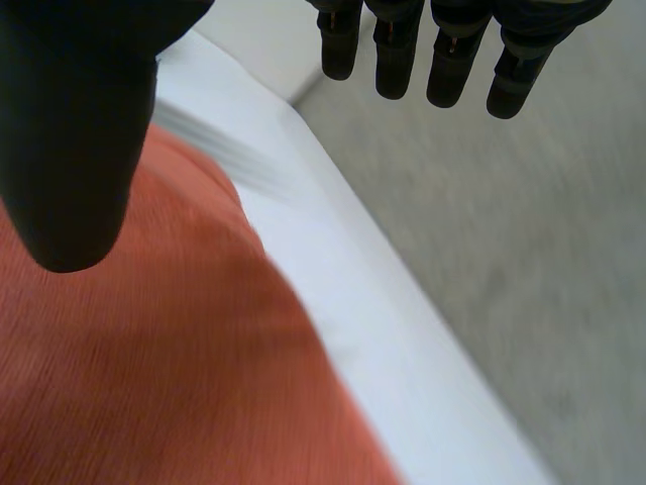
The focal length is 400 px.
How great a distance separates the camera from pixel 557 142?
0.595 meters

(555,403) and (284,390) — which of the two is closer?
(284,390)

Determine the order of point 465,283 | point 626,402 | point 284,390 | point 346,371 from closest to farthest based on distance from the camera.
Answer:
point 284,390
point 346,371
point 626,402
point 465,283

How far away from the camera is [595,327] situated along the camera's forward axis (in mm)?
526

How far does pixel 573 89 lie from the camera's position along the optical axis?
596mm

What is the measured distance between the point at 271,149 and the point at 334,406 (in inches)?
16.04

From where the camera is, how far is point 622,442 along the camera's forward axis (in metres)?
0.488

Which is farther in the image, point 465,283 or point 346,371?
point 465,283

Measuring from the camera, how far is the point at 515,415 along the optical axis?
0.559 metres

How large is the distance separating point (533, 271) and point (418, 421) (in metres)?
0.344

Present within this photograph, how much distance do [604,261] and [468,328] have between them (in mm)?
207

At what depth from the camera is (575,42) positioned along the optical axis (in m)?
0.607

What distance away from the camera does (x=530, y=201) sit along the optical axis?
603mm

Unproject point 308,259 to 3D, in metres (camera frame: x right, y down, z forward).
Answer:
(-0.012, 0.021, 0.418)

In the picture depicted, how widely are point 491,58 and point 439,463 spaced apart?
0.644m

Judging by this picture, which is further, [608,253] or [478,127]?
[478,127]

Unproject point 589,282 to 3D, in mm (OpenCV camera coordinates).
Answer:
(370, 59, 539)

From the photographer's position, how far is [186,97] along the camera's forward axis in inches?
18.88

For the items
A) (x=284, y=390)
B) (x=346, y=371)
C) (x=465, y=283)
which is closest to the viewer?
(x=284, y=390)

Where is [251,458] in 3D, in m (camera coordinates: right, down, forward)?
(-0.035, 0.112, 0.202)

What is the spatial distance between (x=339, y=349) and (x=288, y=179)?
0.284 metres

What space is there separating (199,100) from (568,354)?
0.596 m

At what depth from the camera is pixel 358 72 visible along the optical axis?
849 millimetres
